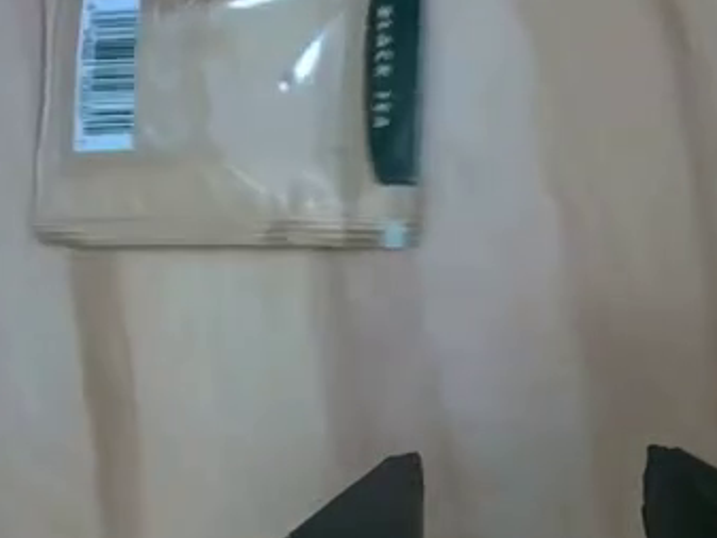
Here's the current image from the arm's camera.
Give the along-axis distance from the fingertip plane to the packet at (232, 103). [millimetres]
The packet at (232, 103): 41 millimetres.
Determine the lateral and vertical displacement of the end effector required to align it with the packet at (232, 103) in the end effector's frame. [millimetres]
Shift it 54 millimetres to the left and 54 millimetres up.
